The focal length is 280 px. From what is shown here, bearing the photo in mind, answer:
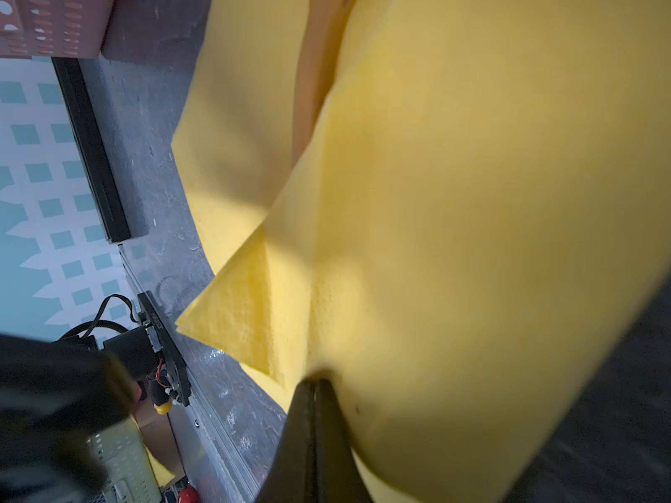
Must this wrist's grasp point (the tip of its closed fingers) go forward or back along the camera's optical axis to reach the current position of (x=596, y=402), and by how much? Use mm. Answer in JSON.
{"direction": "back", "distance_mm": 49}

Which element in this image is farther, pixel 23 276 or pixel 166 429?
pixel 166 429

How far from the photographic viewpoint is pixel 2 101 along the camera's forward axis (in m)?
0.406

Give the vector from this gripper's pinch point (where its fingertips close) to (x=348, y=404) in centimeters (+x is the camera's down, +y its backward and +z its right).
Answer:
(-0.7, 1.5, 1.2)

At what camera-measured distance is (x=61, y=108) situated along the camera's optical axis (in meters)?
0.457

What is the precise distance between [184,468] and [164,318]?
0.514m

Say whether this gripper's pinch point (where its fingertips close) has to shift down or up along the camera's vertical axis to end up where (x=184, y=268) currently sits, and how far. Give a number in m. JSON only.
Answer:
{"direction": "up", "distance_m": 0.035}

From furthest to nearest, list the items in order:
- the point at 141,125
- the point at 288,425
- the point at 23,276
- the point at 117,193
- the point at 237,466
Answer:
the point at 23,276 → the point at 117,193 → the point at 237,466 → the point at 141,125 → the point at 288,425

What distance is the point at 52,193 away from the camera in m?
0.479

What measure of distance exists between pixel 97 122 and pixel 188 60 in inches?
14.46

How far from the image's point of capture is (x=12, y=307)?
48.1 cm

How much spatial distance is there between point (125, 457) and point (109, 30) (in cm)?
72.0

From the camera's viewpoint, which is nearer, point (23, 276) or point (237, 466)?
point (237, 466)

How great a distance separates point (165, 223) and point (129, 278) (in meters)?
0.440

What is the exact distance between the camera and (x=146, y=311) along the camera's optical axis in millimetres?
402

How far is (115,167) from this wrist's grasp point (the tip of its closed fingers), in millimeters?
396

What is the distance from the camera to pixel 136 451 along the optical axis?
581 mm

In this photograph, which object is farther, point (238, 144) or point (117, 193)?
point (117, 193)

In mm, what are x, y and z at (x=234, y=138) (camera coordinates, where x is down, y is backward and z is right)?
(-37, -95, -36)

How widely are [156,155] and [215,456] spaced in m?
0.307

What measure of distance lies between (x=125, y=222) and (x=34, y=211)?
261mm

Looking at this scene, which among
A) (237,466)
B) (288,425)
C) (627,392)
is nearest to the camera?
(627,392)

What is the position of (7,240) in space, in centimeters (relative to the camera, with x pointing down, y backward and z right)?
(-1.8, -45.3, -57.9)

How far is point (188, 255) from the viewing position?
0.190 metres

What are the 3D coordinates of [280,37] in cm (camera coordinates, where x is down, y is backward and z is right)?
(-4.8, -6.4, -1.3)

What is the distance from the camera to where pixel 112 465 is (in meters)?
0.550

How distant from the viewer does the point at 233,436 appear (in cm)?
23.2
